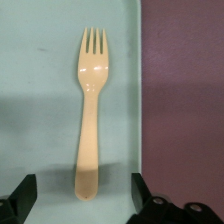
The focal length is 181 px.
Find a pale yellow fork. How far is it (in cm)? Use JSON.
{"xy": [90, 112], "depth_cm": 16.0}
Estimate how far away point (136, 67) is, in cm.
15.4
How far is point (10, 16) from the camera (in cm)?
14.4
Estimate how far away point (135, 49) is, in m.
0.152
